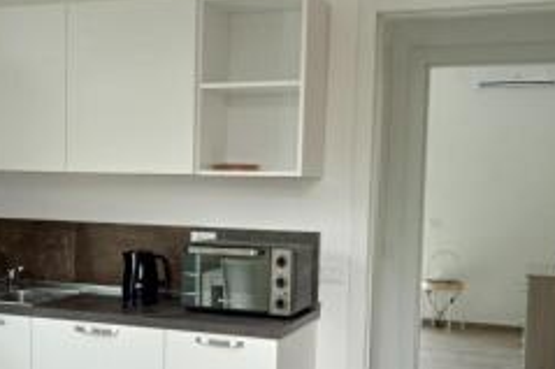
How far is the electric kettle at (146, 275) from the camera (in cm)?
372.5
